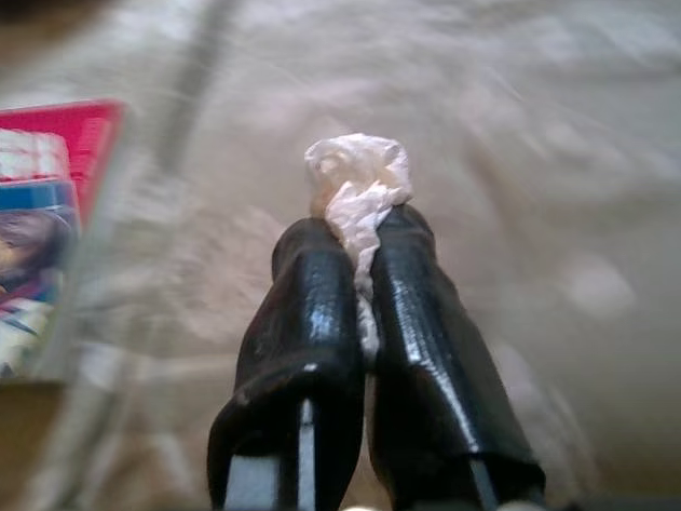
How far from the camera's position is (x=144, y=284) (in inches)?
6.77

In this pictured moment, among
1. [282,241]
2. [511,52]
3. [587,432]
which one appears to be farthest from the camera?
[511,52]

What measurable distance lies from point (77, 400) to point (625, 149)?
0.766 feet

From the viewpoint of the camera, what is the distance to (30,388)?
0.161 metres

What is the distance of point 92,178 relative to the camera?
0.197m

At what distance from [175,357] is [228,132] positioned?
0.109 m

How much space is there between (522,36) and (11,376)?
0.269m

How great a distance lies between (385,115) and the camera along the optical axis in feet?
0.670

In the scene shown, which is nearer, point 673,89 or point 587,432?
point 587,432

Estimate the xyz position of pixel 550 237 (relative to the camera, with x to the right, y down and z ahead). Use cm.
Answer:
(8.0, -0.7, 16.5)

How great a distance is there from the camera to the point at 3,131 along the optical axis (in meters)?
0.204

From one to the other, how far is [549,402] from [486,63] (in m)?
0.161

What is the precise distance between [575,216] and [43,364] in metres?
0.207

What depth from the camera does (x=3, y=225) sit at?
17.4cm

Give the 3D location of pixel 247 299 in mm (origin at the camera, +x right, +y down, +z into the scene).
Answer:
(-36, 17, 166)

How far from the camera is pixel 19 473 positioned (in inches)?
5.68

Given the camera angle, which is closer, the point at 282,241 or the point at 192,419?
the point at 282,241

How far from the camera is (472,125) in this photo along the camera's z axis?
0.196 metres

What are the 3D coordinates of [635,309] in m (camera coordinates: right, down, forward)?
(0.102, 0.019, 0.150)

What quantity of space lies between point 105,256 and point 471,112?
0.566 feet

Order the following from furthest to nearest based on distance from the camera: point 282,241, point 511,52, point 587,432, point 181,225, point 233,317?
1. point 511,52
2. point 181,225
3. point 233,317
4. point 587,432
5. point 282,241

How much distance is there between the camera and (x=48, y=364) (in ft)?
0.517

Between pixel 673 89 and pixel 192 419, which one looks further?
pixel 673 89
